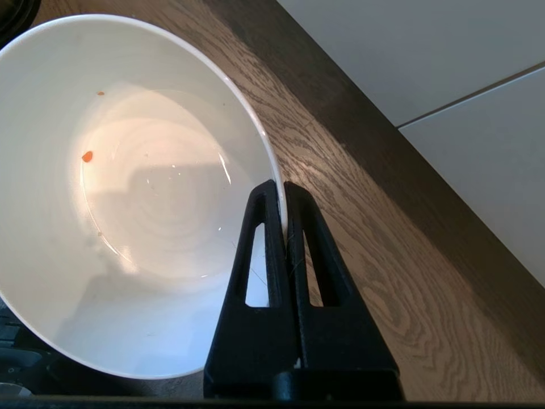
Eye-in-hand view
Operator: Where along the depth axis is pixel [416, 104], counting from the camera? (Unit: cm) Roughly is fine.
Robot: 43 cm
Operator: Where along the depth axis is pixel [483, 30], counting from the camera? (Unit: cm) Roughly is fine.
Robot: 28 cm
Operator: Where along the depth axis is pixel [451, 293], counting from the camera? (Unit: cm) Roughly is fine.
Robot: 65 cm
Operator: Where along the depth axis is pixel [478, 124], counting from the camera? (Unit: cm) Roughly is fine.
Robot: 37 cm
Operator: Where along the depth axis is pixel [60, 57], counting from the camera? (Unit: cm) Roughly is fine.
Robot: 13 cm
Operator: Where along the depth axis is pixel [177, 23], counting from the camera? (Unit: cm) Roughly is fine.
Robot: 61 cm
